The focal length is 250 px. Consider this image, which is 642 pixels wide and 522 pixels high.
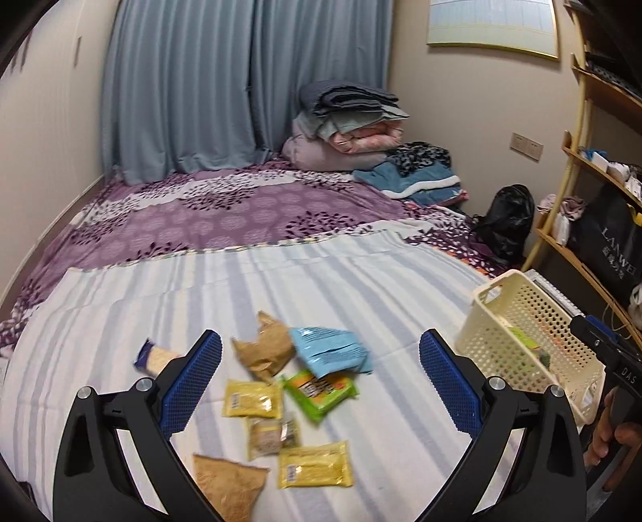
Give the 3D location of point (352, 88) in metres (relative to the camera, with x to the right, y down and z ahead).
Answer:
(0.176, -0.918, 1.050)

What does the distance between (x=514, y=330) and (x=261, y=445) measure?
0.43 m

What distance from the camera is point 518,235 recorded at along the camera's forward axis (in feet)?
2.39

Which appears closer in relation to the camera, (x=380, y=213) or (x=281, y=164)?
(x=380, y=213)

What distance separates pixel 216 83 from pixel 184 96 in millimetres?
191

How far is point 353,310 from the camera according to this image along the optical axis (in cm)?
42.0

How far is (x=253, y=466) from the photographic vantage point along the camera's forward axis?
196mm

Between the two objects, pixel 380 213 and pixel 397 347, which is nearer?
pixel 397 347

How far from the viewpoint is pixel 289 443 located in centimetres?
21.0

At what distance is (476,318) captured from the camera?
29.6 centimetres

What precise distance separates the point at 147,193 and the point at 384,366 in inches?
49.82

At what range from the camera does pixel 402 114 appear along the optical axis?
3.847 ft

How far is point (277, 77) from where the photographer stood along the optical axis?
1.15 m

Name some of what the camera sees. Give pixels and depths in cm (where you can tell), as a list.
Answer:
- light blue bag (330, 349): 29.1 cm
- green packet (322, 392): 26.4 cm
- black bag (505, 221): 76.1 cm
- cream perforated basket (505, 318)
- purple bedspread (224, 212): 87.7 cm

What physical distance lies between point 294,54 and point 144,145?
1057mm

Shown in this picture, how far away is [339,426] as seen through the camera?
0.811 feet

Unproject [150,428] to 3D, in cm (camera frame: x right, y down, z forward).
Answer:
(-4.6, 4.5, 4.4)

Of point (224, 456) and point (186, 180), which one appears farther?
point (186, 180)
